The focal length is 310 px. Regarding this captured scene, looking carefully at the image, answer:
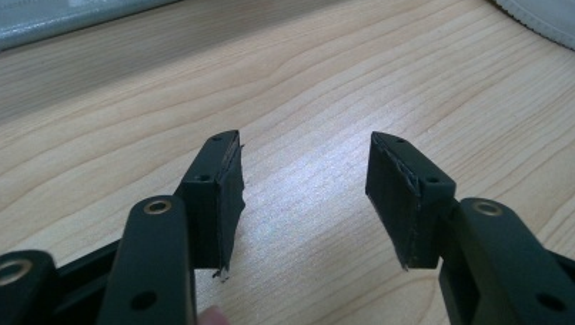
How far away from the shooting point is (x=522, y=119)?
17.2cm

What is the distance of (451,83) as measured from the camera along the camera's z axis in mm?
179

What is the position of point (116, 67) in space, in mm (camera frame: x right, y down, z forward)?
(-87, -48, 155)

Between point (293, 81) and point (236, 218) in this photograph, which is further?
point (293, 81)

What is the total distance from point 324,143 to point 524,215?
9.8 cm

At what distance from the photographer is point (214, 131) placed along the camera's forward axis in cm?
14.5

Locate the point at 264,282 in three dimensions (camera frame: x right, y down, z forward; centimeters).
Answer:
(-0.9, 4.5, 11.6)

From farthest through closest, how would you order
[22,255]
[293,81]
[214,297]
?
[293,81], [214,297], [22,255]

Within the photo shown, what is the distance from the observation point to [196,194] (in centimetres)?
7.6

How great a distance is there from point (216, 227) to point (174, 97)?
3.73 inches

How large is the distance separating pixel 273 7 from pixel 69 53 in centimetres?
11.6

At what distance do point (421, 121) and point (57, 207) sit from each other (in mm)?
170

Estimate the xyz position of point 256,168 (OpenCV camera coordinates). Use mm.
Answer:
(-14, 3, 138)

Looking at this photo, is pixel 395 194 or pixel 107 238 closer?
pixel 395 194

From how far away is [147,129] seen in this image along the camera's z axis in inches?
5.54

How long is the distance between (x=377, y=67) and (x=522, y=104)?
0.086 metres

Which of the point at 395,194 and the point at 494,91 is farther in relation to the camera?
the point at 494,91

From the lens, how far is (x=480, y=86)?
181 mm

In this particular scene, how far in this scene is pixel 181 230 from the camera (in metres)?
0.066

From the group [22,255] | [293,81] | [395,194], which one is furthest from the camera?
[293,81]

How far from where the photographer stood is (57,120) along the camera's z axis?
0.137m

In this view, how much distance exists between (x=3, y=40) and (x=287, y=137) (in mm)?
146

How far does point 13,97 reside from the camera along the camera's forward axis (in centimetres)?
14.0
